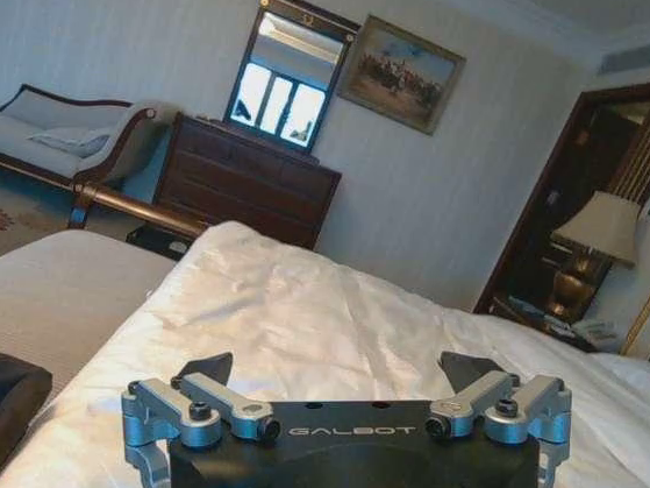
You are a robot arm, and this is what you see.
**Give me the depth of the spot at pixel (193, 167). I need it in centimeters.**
Approx. 302.0 centimeters

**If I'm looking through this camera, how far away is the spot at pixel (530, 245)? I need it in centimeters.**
Approx. 361.9 centimeters

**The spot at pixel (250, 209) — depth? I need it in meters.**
Approx. 3.113 meters

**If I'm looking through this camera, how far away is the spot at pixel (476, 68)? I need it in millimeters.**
Approx. 3479 millimeters

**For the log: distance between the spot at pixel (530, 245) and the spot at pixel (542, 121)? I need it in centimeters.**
Approx. 96.2 centimeters

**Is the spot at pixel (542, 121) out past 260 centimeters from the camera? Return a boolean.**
True

